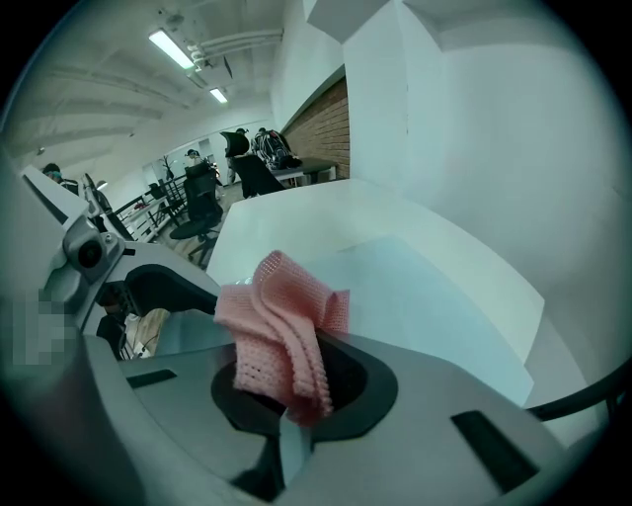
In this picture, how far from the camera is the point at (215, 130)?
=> about 361.0 centimeters
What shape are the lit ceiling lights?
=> Long, narrow rectangles
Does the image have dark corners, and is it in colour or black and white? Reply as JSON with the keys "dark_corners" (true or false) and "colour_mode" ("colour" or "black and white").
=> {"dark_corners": true, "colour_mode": "colour"}
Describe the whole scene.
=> A wide fisheye view shows a gripper holding a folded pink textured cloth near a white table. Behind it is an office-like room with black chairs, desks, ceiling lights and a section of brick wall. A plain white wall fills the right side.
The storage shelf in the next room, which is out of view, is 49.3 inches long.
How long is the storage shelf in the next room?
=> The storage shelf in the next room is 49.3 inches long.
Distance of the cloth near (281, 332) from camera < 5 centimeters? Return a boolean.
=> false
